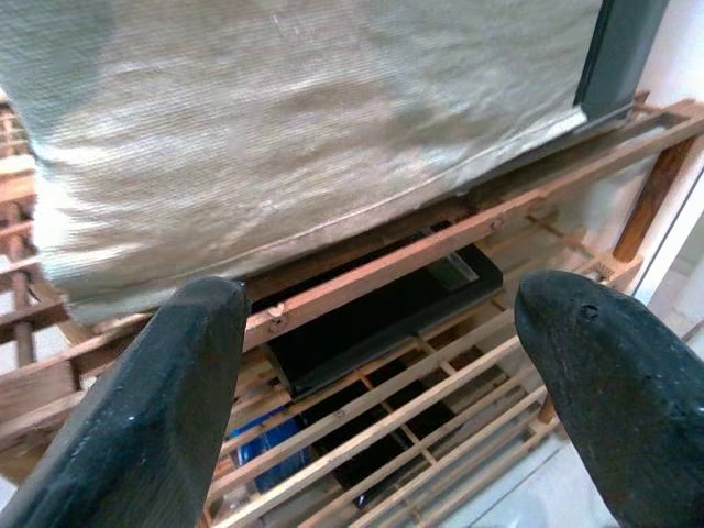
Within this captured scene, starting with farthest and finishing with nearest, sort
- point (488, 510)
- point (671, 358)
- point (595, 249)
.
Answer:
point (488, 510) → point (595, 249) → point (671, 358)

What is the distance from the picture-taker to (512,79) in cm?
26.3

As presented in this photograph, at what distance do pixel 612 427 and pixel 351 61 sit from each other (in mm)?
178

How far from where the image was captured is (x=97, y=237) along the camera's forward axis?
0.182 metres

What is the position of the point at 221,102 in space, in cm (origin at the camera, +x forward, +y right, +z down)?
(17.9, -5.2, -6.3)

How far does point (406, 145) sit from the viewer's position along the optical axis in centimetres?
23.7

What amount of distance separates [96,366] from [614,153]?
1.331ft

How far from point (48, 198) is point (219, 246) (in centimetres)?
7.2

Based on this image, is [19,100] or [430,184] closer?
[19,100]

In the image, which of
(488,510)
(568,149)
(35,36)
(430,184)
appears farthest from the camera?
(488,510)

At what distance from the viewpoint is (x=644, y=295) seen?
0.568 m

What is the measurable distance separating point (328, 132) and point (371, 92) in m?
0.029

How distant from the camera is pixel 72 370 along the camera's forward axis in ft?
0.695

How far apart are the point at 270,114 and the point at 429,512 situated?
76.3 centimetres

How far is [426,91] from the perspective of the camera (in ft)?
0.752

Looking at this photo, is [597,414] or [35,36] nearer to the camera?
[597,414]

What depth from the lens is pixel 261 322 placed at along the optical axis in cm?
24.6

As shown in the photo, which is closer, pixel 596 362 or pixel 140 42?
pixel 596 362

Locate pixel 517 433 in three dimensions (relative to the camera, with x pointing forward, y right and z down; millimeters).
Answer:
(805, 308, 324)

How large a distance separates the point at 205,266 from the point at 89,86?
0.094 metres

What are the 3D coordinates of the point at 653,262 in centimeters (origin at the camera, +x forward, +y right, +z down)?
(53.8, 37.4, 0.6)

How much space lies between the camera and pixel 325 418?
1.276 ft

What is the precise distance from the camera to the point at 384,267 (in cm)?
27.8
